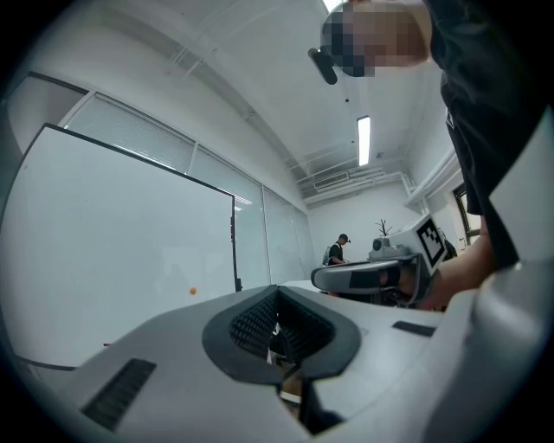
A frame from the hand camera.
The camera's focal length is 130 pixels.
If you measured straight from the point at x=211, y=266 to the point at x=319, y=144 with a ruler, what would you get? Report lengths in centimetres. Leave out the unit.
325.3
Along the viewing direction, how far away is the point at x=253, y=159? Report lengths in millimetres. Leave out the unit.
2089
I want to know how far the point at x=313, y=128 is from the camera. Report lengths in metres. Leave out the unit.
2.327
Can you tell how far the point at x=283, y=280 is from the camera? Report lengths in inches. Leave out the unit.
80.0
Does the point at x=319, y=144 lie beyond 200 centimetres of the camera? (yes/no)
yes
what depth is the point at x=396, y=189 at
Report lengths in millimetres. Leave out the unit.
2996
